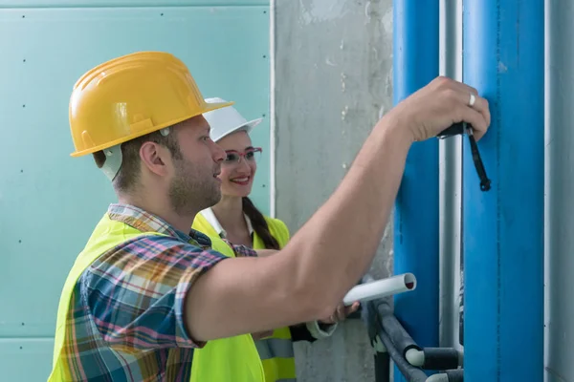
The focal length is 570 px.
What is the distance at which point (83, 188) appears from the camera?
2.27 metres

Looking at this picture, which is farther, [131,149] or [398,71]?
[398,71]

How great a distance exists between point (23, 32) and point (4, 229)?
0.79 m

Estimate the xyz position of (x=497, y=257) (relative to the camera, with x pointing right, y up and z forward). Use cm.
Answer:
(29, -9, 78)

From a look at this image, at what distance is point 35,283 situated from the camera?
7.45ft

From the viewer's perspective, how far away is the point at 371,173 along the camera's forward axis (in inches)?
27.6

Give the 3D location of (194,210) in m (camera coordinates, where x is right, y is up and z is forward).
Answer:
(-0.17, -0.04, 1.05)

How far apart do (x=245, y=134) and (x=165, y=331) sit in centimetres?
123

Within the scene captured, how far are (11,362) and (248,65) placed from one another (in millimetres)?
1502

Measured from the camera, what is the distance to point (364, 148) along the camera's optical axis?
73cm

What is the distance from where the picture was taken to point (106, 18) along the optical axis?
223 centimetres

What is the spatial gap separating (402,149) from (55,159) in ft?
6.17

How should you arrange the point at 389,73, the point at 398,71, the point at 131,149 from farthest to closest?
the point at 389,73 → the point at 398,71 → the point at 131,149

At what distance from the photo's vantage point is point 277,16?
2.02 metres

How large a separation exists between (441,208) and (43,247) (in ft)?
5.28

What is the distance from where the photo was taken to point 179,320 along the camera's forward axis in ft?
2.39

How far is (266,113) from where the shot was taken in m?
2.23

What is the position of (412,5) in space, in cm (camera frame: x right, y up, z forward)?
(29, 42, 129)

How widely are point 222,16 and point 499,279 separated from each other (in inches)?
67.9

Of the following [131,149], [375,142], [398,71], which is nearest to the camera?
[375,142]

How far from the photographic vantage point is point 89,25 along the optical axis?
224 cm

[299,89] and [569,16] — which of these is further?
[299,89]

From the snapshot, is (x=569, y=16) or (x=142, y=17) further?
(x=142, y=17)
